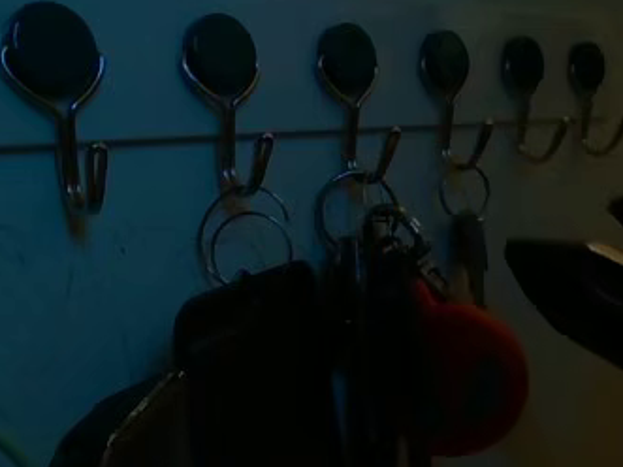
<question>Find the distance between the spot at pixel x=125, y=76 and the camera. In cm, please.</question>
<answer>Close to 16.9 cm.</answer>
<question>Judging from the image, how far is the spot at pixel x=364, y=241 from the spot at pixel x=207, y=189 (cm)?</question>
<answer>It's about 4.9 cm.</answer>
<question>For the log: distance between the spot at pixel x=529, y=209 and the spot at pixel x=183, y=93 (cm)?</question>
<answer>~14.0 cm</answer>
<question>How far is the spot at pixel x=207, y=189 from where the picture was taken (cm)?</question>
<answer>Around 18.2 cm.</answer>
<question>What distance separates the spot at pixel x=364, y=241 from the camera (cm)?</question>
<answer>Roughly 20.9 cm from the viewpoint.</answer>
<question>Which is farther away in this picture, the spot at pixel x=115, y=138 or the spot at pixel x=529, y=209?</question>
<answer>It's the spot at pixel x=529, y=209.</answer>
